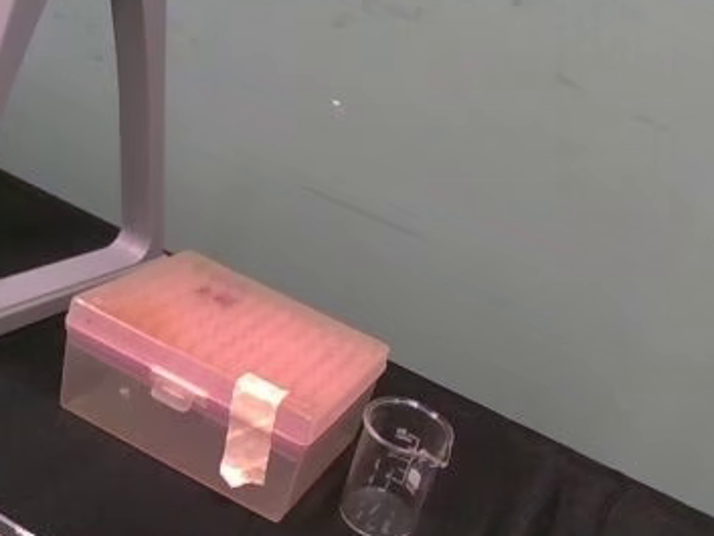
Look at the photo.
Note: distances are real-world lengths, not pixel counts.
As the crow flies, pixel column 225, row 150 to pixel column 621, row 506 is 54.2 cm.
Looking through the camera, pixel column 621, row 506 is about 39.8 cm away.
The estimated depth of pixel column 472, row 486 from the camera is 38.2 cm.
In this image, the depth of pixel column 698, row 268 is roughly 64.5 cm.
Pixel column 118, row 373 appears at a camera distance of 33.3 cm.
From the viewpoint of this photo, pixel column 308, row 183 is 77.8 cm away.
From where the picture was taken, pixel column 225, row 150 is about 80.6 cm away.
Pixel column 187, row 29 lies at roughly 78.6 cm from the camera.
